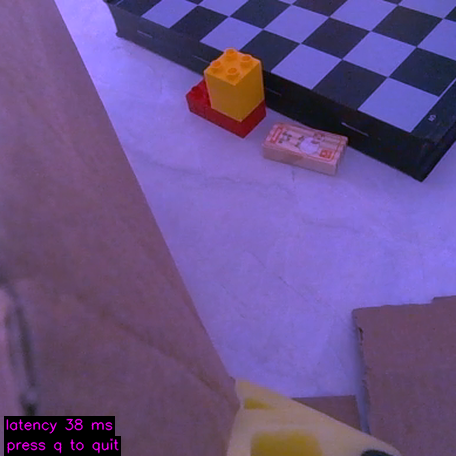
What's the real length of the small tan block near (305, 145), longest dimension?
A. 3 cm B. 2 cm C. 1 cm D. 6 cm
D.

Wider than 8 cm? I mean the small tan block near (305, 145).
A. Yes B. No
B.

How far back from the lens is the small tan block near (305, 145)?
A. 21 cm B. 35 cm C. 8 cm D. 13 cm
B.

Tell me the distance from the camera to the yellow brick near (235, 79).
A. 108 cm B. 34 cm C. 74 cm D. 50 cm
B.

